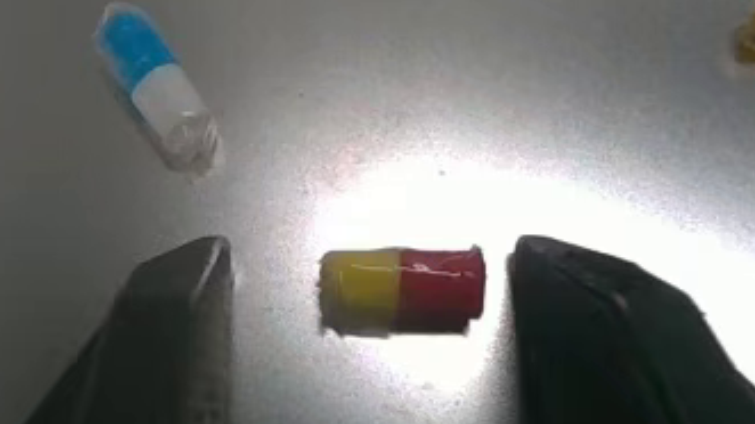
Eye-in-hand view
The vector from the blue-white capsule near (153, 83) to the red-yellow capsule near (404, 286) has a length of 39 mm.
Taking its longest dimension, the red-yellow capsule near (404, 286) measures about 19 mm.
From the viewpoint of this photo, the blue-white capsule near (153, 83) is 108 mm away.
